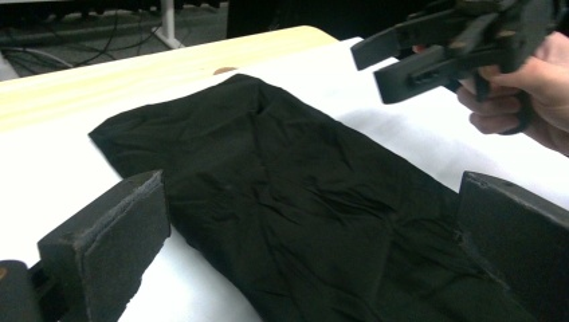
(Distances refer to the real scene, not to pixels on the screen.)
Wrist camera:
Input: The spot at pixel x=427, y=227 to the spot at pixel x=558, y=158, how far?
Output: Roughly 259 millimeters in a straight line.
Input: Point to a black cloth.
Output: x=295, y=201
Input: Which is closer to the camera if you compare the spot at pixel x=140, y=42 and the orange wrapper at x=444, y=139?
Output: I can't find the orange wrapper in this picture.
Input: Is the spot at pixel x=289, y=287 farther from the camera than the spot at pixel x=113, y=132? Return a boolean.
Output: False
